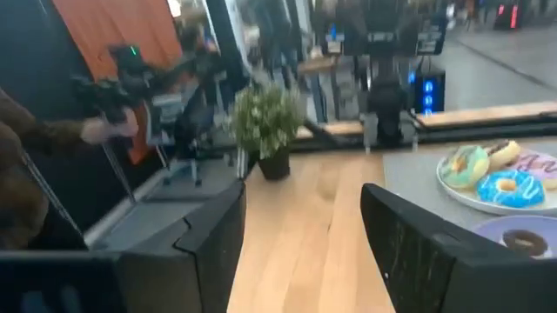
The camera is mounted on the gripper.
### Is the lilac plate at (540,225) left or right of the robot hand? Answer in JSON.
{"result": "right"}

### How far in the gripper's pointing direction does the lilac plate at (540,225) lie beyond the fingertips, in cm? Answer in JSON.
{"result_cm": 22.8}

